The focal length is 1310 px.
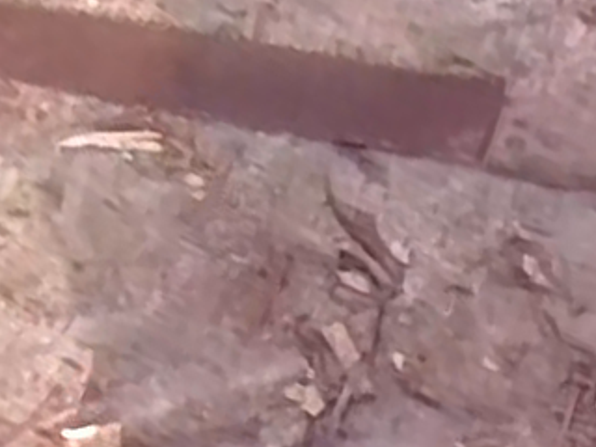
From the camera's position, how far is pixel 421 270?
74.4 cm

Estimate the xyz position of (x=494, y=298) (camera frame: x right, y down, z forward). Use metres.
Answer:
(0.110, 0.042, 0.732)

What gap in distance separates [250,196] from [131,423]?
15.7 centimetres

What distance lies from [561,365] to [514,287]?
0.179 ft

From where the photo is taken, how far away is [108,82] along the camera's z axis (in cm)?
84.2

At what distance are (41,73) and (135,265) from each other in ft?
0.53

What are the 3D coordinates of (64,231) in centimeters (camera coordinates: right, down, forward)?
(-13.7, 0.5, 77.9)

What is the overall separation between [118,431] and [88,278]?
0.331 ft

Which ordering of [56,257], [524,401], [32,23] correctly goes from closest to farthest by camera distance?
[524,401]
[56,257]
[32,23]

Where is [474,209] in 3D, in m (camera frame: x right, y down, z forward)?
(0.103, -0.008, 0.765)

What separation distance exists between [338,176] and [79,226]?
0.16 m

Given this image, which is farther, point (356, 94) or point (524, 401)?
point (356, 94)

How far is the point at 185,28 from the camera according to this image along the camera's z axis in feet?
2.79

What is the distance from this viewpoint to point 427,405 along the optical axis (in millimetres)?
698

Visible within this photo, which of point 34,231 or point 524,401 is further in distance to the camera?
point 34,231

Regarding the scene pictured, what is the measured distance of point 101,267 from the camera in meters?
0.76

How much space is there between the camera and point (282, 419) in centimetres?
70.1

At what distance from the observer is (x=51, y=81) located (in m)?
0.84

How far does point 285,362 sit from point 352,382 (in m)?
0.04

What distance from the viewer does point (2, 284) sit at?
2.503 feet

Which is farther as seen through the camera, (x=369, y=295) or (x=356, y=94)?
(x=356, y=94)

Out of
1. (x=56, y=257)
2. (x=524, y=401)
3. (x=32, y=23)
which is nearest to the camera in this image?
(x=524, y=401)

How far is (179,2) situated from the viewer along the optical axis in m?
0.86
